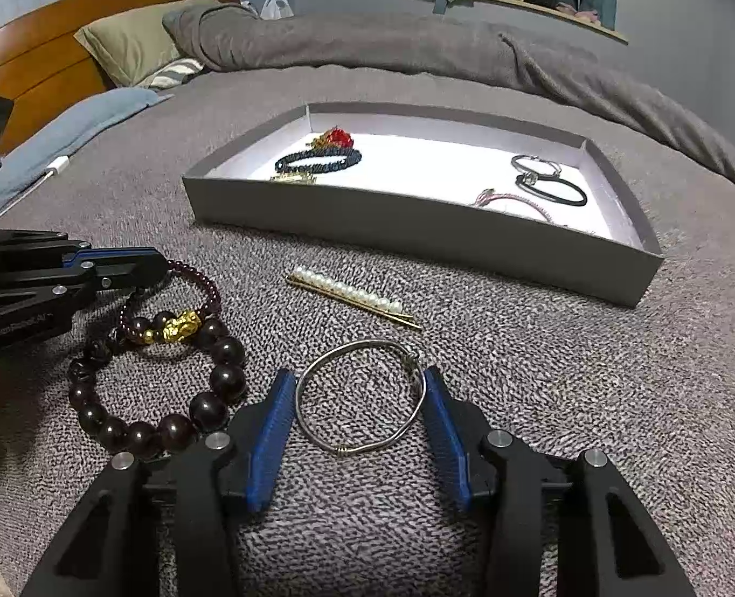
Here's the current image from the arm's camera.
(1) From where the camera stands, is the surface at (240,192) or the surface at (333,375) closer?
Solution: surface at (333,375)
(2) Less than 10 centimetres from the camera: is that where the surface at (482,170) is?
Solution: No
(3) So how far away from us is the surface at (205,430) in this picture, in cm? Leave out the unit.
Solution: 9.9
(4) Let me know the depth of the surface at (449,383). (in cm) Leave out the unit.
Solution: 11.9
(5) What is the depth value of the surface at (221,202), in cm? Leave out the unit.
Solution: 18.6
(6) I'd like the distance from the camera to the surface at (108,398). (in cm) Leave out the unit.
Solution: 10.8
